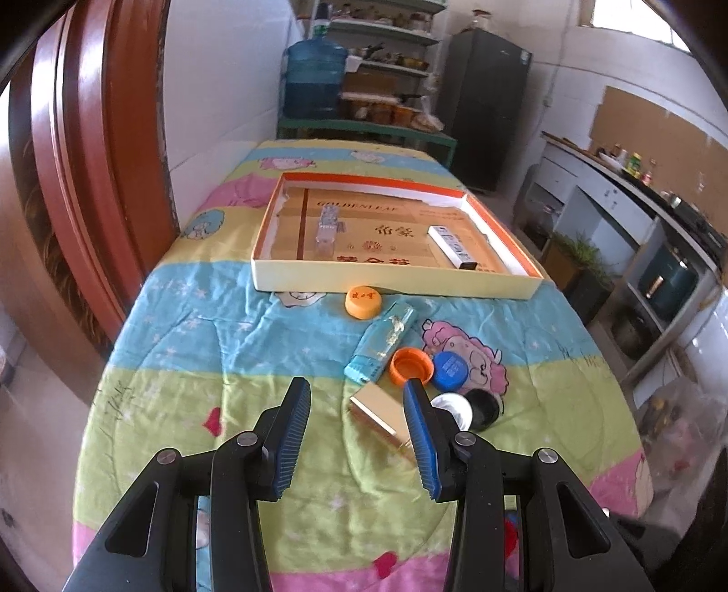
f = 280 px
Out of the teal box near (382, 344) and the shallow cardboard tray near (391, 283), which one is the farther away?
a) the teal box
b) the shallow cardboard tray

b

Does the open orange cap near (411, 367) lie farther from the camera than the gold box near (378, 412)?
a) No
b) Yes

b

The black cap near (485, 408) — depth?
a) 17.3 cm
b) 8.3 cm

a

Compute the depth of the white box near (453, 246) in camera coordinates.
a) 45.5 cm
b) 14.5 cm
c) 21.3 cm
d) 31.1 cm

d

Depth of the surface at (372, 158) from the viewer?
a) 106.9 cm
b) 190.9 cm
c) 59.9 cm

c

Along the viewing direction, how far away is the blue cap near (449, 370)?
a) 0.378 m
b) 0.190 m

b

